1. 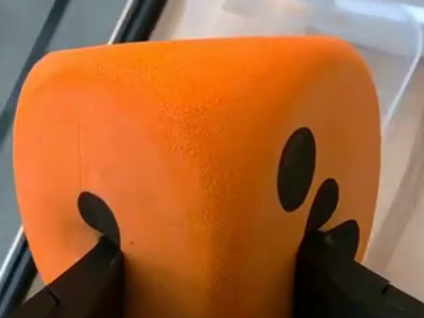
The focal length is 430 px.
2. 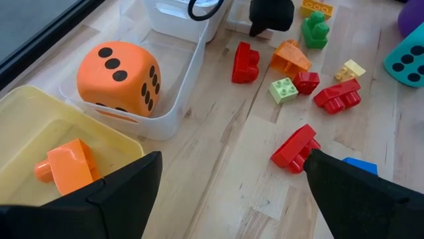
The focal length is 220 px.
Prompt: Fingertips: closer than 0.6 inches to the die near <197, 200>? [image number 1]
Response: nope

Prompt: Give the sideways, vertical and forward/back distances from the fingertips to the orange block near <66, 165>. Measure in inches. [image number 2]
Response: left: 7.3, down: 3.1, forward: 4.8

